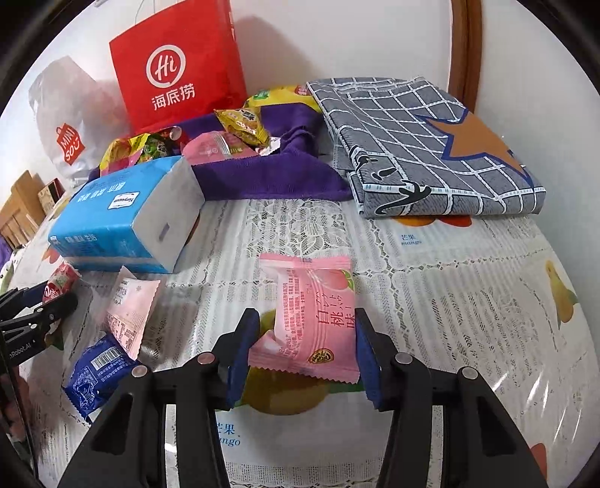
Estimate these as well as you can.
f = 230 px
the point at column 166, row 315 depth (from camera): 129 millimeters
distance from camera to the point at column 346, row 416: 87 millimeters
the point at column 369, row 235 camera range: 162 millimeters
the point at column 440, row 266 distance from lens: 140 millimeters
